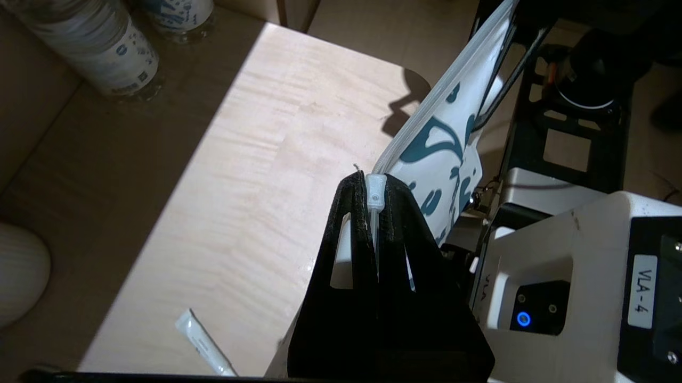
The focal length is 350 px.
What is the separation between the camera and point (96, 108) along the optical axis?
0.364 m

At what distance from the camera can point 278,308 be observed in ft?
1.027

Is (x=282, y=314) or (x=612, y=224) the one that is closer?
(x=612, y=224)

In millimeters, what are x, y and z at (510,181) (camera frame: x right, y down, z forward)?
(223, -18, 459)

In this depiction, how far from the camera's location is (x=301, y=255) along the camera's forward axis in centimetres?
32.8

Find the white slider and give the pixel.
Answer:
(375,193)

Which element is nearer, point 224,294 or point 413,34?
point 224,294

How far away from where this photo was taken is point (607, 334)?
20.0 cm

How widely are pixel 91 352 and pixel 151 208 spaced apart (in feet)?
0.434

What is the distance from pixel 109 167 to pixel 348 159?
0.241 meters

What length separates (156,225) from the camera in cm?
33.0

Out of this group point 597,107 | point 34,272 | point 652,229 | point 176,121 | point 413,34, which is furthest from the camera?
point 413,34

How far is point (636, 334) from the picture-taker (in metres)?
0.186

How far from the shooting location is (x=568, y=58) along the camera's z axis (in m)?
0.465

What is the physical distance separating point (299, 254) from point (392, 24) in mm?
1287

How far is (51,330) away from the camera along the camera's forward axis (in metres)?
0.299

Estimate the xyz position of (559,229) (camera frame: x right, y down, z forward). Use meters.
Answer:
(0.183, 0.029, 0.292)

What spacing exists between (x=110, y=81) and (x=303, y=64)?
19.1cm
